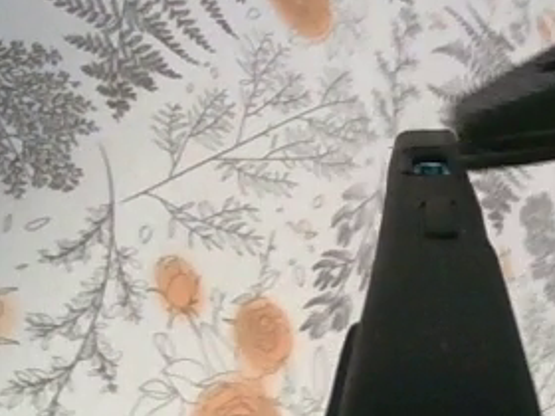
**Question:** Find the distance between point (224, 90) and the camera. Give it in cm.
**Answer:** Close to 36.5 cm.

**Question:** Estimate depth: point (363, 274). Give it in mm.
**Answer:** Roughly 379 mm from the viewpoint.

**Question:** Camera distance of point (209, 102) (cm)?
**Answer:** Roughly 35.7 cm from the viewpoint.

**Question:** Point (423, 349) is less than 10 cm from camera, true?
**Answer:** Yes

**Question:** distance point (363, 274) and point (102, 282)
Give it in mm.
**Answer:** Just about 128 mm.

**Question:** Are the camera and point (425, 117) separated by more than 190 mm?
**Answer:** Yes

